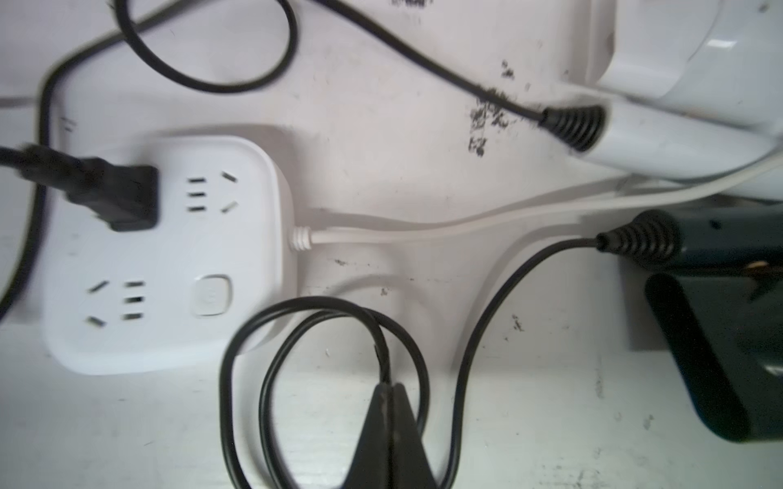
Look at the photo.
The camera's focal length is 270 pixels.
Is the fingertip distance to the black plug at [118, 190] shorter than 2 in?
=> no
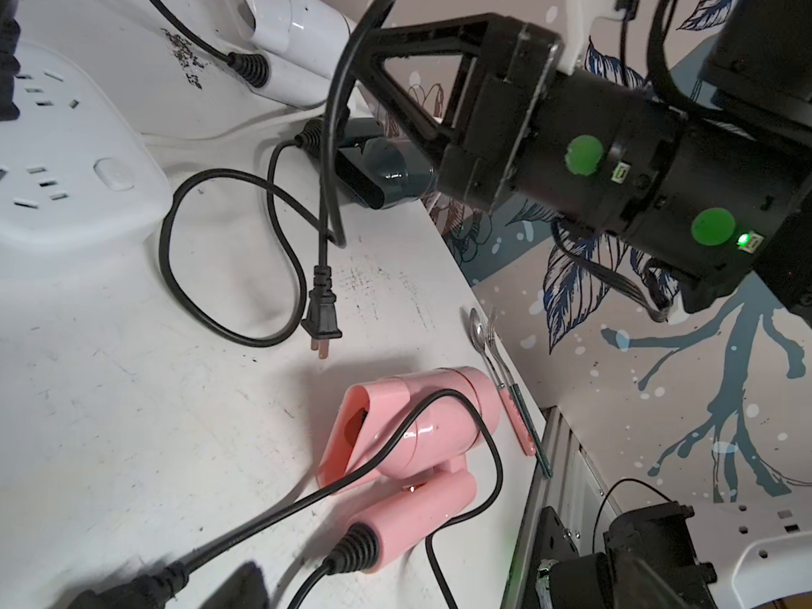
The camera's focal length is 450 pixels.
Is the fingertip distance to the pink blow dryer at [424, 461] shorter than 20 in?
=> yes
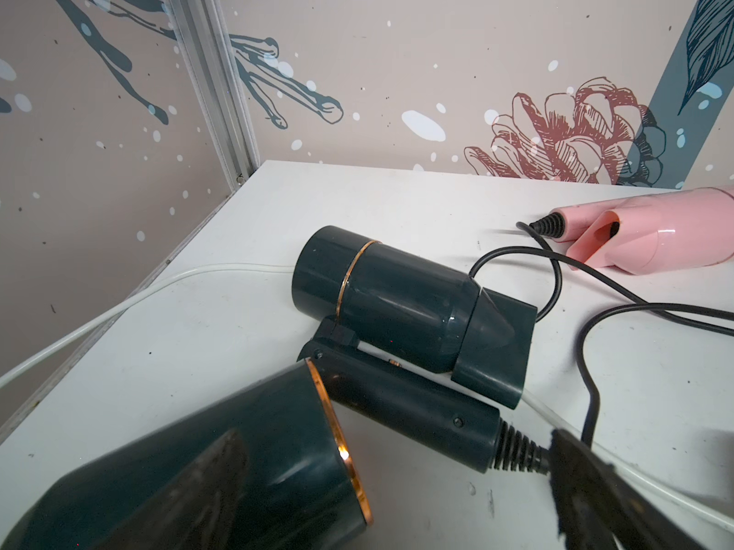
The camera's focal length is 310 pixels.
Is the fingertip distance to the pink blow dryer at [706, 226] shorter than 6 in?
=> no
